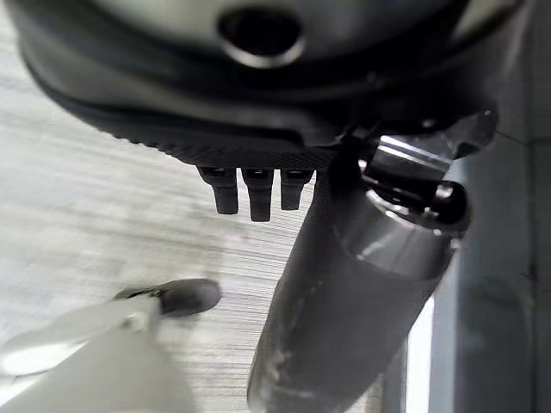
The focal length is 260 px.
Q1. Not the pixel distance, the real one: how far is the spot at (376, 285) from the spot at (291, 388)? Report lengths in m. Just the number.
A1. 0.054

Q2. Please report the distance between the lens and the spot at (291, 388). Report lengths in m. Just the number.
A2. 0.090

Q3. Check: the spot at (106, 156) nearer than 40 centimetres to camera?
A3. No

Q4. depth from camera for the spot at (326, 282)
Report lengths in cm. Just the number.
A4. 6.9

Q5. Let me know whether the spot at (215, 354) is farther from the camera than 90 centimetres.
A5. No

